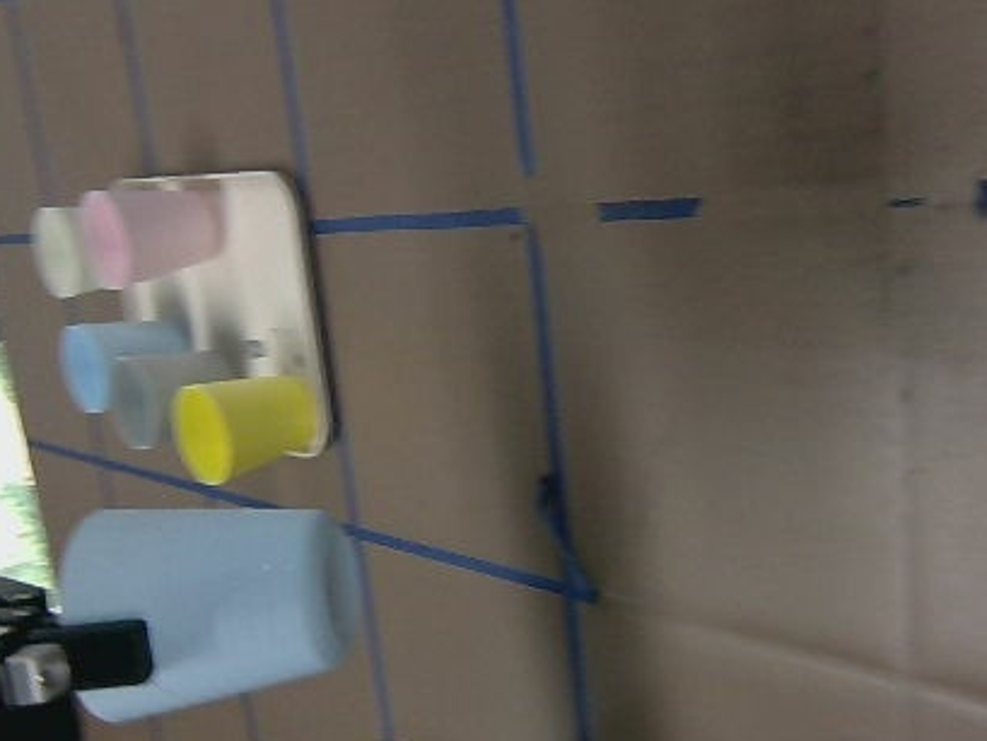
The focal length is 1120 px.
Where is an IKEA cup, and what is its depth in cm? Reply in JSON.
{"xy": [242, 423], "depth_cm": 81.1}
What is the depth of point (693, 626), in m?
0.648
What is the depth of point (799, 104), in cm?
51.6
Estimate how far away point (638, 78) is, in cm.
57.6
